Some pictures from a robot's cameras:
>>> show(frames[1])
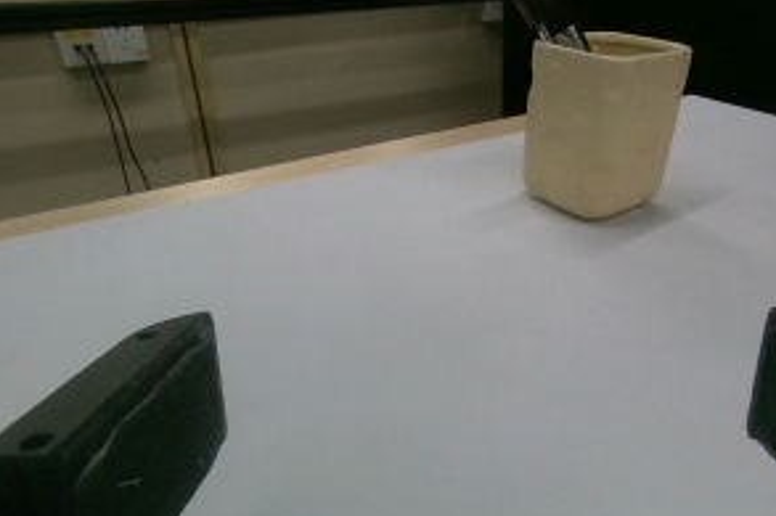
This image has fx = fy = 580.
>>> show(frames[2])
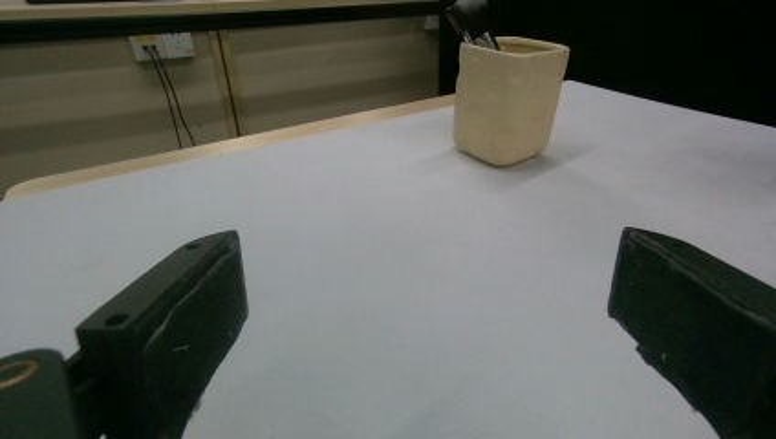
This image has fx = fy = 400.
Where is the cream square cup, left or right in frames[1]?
right
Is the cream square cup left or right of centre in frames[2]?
right
